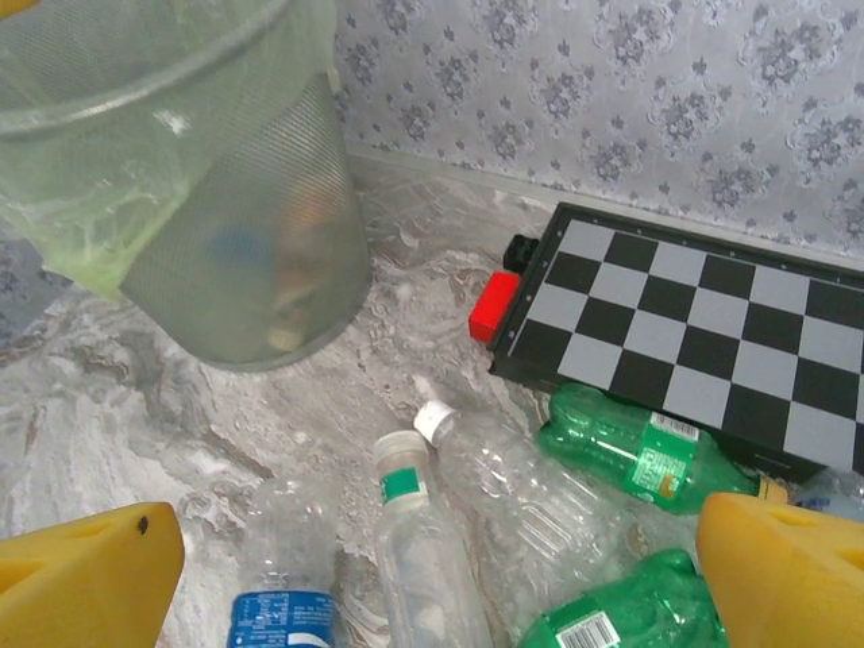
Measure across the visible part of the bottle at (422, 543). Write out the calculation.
Actual span ≈ 6.3 cm
Edge pixels: (375, 551), (459, 537)
Apparent span = sqrt((459 - 375)^2 + (551 - 537)^2) = 85 px
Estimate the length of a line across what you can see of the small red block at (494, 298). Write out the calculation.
Actual span ≈ 6.8 cm
Edge pixels: (475, 339), (508, 272)
Apparent span = sqrt((508 - 475)^2 + (339 - 272)^2) = 75 px
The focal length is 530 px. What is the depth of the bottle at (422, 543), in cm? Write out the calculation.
Distance = focal length * actual span / apparent span = 530 * 6.3 / 85 = 39.3 cm
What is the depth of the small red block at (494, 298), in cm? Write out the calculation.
Distance = focal length * actual span / apparent span = 530 * 6.8 / 75 = 48.1 cm
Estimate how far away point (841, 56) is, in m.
0.384
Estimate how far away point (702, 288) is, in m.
0.434
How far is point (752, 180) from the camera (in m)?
0.487
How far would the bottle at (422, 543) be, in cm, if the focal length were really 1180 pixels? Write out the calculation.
Distance = focal length * actual span / apparent span = 1180 * 6.3 / 85 = 87.5 cm
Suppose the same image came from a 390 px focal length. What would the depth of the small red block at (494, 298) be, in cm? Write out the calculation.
Distance = focal length * actual span / apparent span = 390 * 6.8 / 75 = 35.4 cm
